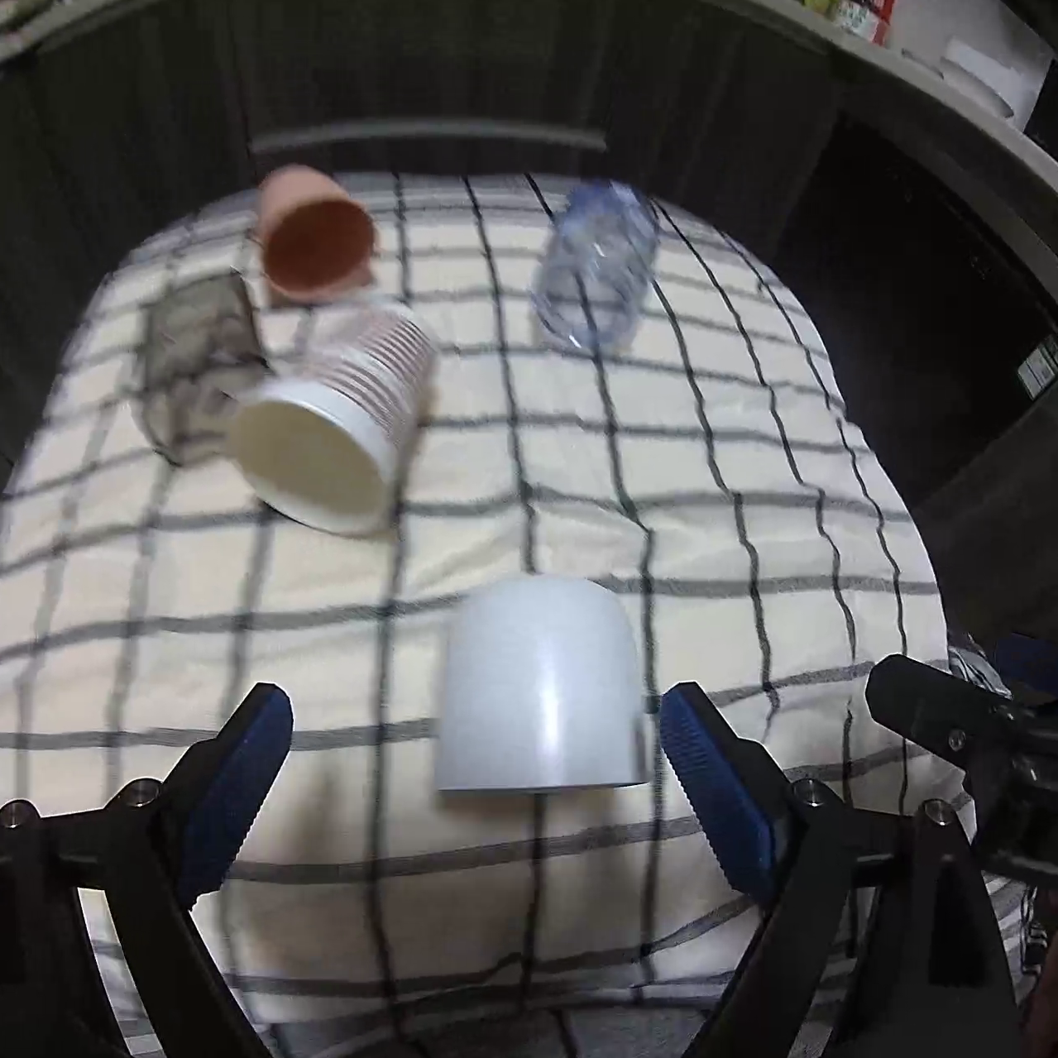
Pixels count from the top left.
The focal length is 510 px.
**Before I do anything, I need to know how wide the white cup at x=543, y=671 is. Answer in a sentence.**
From the image, the width of the white cup at x=543, y=671 is estimated at 6.0 cm.

**Tell me the distance between the camera and the checked cloth. Answer in a sentence.**
Measured from the camera, the checked cloth is 24.9 cm away.

